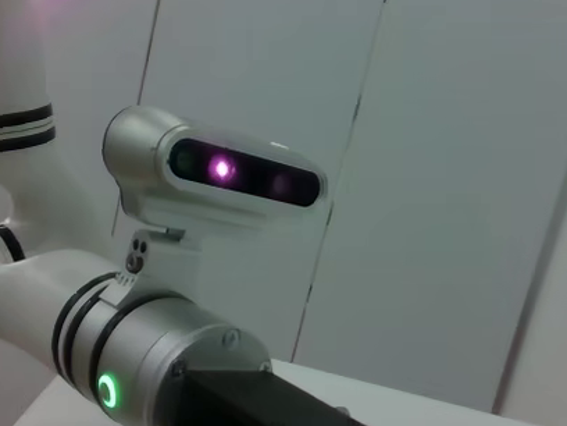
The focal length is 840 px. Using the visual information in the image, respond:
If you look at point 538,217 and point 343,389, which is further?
point 538,217

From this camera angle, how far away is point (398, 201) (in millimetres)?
1298

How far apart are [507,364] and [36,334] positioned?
1.040 m

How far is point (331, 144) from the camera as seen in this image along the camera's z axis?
1.299m

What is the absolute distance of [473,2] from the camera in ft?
3.960

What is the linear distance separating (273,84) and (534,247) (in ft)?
1.542

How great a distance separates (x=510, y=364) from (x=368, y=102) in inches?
18.34

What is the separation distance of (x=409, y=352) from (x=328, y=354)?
0.435ft

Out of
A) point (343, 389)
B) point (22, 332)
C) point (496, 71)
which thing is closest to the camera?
point (22, 332)

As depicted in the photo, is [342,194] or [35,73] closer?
[35,73]

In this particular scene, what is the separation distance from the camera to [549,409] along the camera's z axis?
1.137 m

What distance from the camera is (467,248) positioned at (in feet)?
4.236

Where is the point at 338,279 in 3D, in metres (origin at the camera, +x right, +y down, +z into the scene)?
(0.088, 0.106, 1.348)

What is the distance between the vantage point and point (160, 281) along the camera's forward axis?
1.299 ft

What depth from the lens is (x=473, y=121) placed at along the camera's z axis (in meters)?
1.245

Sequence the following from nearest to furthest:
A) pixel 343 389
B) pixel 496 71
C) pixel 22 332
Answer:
pixel 22 332, pixel 343 389, pixel 496 71

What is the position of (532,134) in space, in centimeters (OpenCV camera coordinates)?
(36.8, -11.6, 122.8)

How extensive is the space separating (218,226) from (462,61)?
0.909 meters

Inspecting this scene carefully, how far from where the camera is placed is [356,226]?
52.03 inches

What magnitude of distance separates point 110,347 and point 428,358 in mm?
1041

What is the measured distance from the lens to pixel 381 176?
129.4cm

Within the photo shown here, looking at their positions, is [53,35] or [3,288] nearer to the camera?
[3,288]

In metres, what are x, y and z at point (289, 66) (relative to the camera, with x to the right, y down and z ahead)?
(0.010, -0.224, 1.284)
